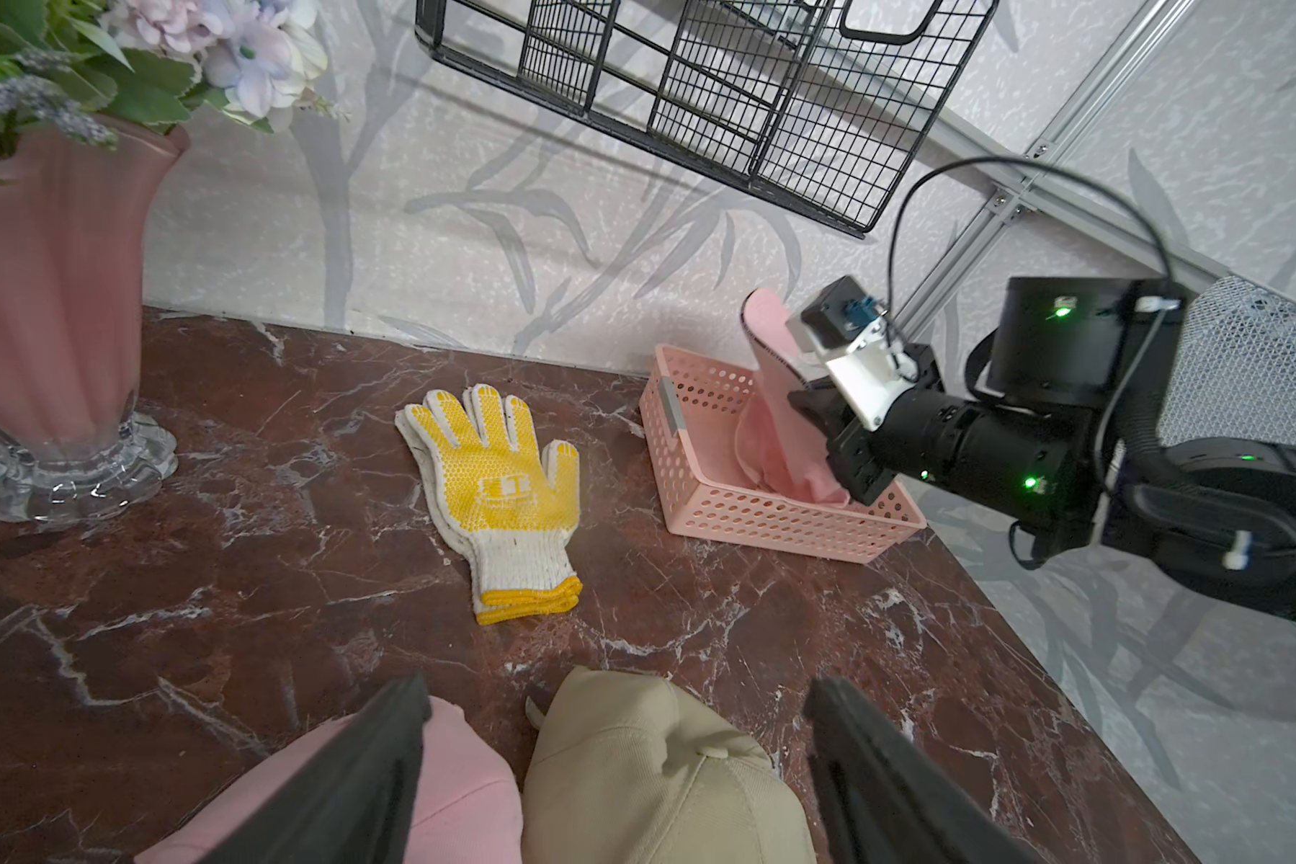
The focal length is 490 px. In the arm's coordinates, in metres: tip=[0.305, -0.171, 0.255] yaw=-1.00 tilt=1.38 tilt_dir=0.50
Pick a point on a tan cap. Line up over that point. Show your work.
Tan cap: pixel (650, 784)
Where the gripper would land: below the picture
Offset right in the picture ≈ 0.075 m
Offset up in the picture ≈ 0.037 m
Picture right, in the arm's axes = (cos(yaw), sin(yaw)) = (cos(-1.00), sin(-1.00)) = (0.540, -0.841)
Picture up, in the arm's axes = (-sin(yaw), cos(yaw)) = (0.841, 0.540)
Move = offset right × picture right + offset up × picture up = 0.075 × (0.540, -0.841) + 0.037 × (0.841, 0.540) = (0.072, -0.043) m
Goal = tip + move = (0.305, -0.171) + (0.072, -0.043) = (0.377, -0.214) m
Length of the move = √(0.072² + (-0.043)²) = 0.084 m
Lined up to begin with (within 0.02 m)? 0.084 ≥ 0.02, so no
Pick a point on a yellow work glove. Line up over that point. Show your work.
Yellow work glove: pixel (501, 493)
Where the gripper would land: below the picture
Offset right in the picture ≈ -0.017 m
Offset up in the picture ≈ 0.257 m
Picture right, in the arm's axes = (cos(yaw), sin(yaw)) = (cos(-1.00), sin(-1.00)) = (0.540, -0.841)
Picture up, in the arm's axes = (-sin(yaw), cos(yaw)) = (0.841, 0.540)
Move = offset right × picture right + offset up × picture up = -0.017 × (0.540, -0.841) + 0.257 × (0.841, 0.540) = (0.207, 0.153) m
Goal = tip + move = (0.305, -0.171) + (0.207, 0.153) = (0.512, -0.018) m
Length of the move = √(0.207² + 0.153²) = 0.257 m
Lined up to begin with (within 0.02 m)? 0.257 ≥ 0.02, so no
